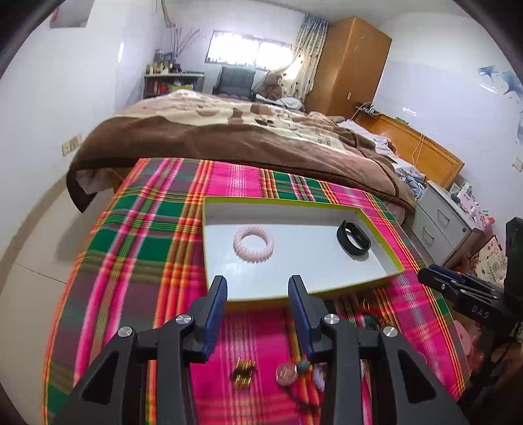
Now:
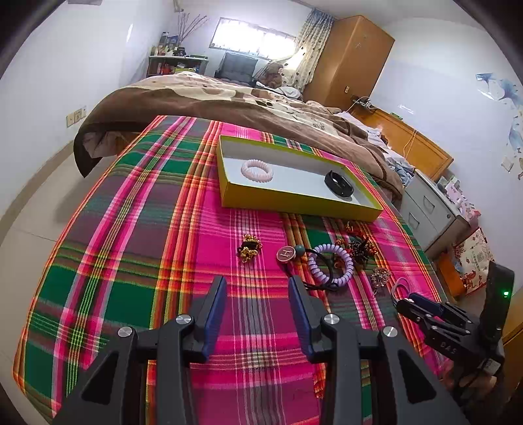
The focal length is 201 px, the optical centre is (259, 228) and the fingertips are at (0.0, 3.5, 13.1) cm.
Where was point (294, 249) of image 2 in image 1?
[295, 371]
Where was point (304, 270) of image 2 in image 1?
[308, 384]
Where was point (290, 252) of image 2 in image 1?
[290, 373]
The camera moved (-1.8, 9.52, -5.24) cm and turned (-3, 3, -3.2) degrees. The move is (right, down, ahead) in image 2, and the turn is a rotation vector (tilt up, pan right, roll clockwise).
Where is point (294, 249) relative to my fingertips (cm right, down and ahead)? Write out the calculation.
Same point in image 1: (295, 371)
Lens distortion: too large to triangulate
Depth ≈ 20.1 cm
Right of the camera = (x − centre x) × depth / focal length = (294 − 259) × 20.1 / 201 = 3.5 cm
Down from the camera = (y − centre y) × depth / focal length = (249 − 228) × 20.1 / 201 = 2.1 cm
From the fingertips = (right, down, depth) − fingertips = (3.5, 2.1, 20.1) − (0.0, 3.5, 13.1) = (3.5, -1.4, 7.0) cm
Would the fingertips close on that exact spot? no
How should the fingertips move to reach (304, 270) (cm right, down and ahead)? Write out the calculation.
Same point in image 1: (308, 384)
Lens distortion: too large to triangulate
Depth ≈ 20.4 cm
Right of the camera ≈ 4.7 cm
Down from the camera ≈ 4.4 cm
From the fingertips = (right, down, depth) − fingertips = (4.7, 4.4, 20.4) − (0.0, 3.5, 13.1) = (4.7, 0.9, 7.3) cm
Would the fingertips close on that exact spot? no
